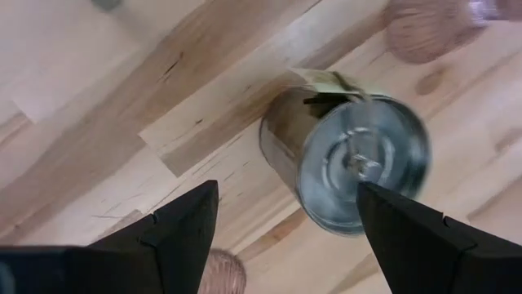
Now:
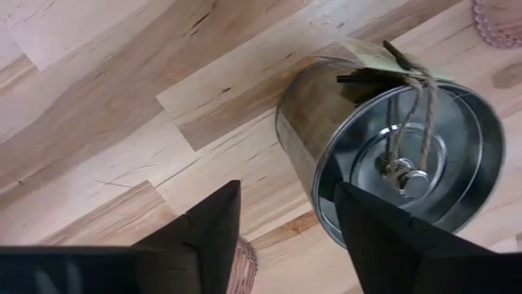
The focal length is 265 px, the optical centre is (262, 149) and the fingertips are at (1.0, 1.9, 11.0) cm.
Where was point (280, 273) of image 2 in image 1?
[268, 280]
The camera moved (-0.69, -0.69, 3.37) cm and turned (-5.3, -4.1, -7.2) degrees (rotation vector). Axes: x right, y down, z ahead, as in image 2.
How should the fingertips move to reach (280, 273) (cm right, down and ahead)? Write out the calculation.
Same point in image 1: (268, 280)
Lens distortion: small
Corrected for the turn = (268, 280) rotated by (5.3, 4.1, 7.2) degrees = (272, 252)
Disparity in y = 252 - 273 = -21 px
Pixels from centre = 252 - 149 = 103 px
Depth = (focal length * move down - pixels from centre * move ahead) / disparity = (265 * (-0.69) - 103 * 3.37) / (-21) = (-182.85 - 347.11) / (-21) = -529.96 / (-21) = 25.2 cm
Right of the camera = (x - centre x) * depth / focal length = (280 - 262) * 25.2 / 265 = 1.7 cm
Down from the camera = (y - centre y) * depth / focal length = (273 - 149) * 25.2 / 265 = 11.8 cm
From the fingertips = (right, down, depth) - fingertips = (1.7, 11.8, 25.2) - (1.0, 1.9, 11.0) = (0.7, 9.9, 14.2) cm
Between the fingers? no
